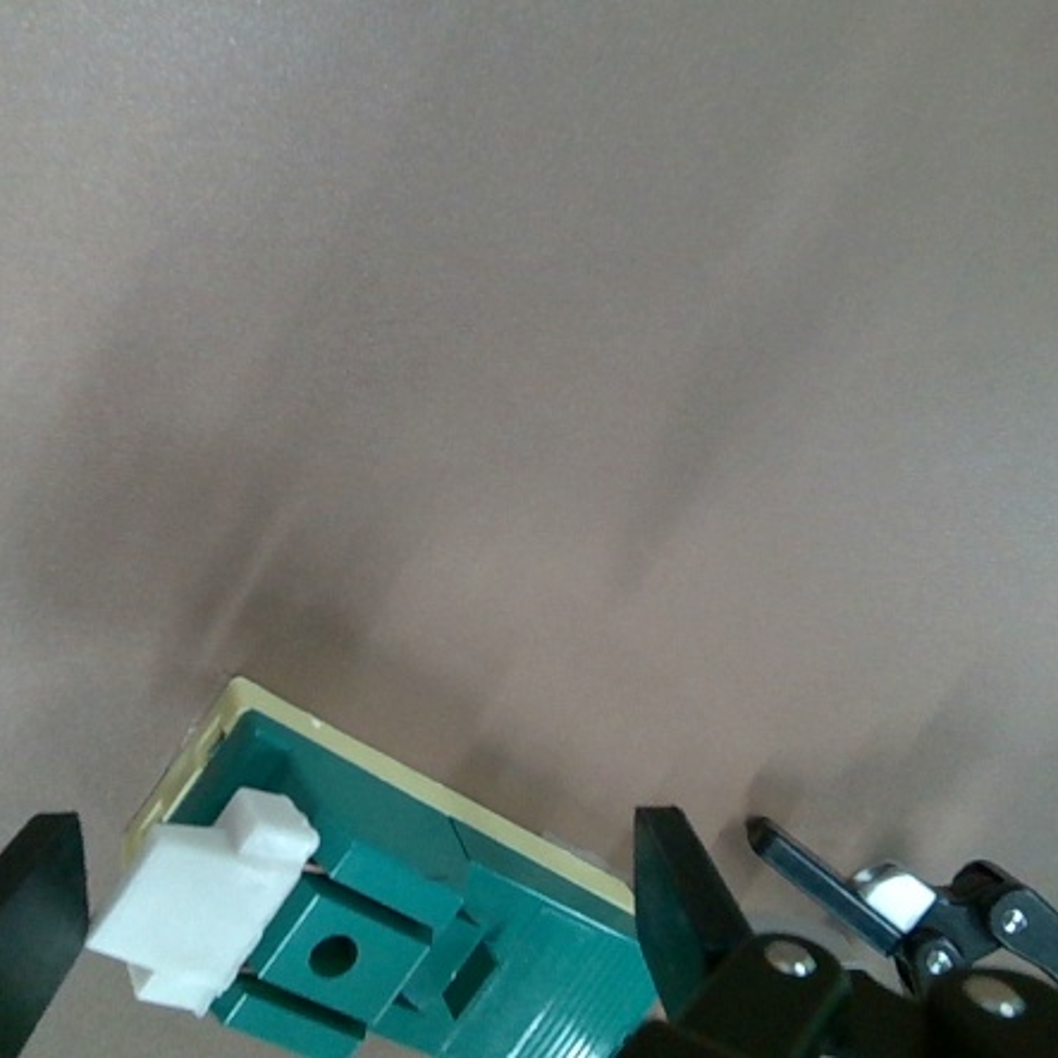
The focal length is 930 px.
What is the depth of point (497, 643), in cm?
21.1
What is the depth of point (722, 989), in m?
0.10
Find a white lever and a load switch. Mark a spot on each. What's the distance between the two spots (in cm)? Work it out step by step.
White lever: at (204, 915), depth ≈ 15.0 cm
Load switch: at (373, 925), depth ≈ 16.2 cm
Gap across the image ≈ 2.8 cm
Depth gap = 16.2 - 15.0 = 1.2 cm
Distance = √(gap across the image² + depth gap²) = √(2.8² + 1.2²) = 3.0 cm
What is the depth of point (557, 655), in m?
0.22
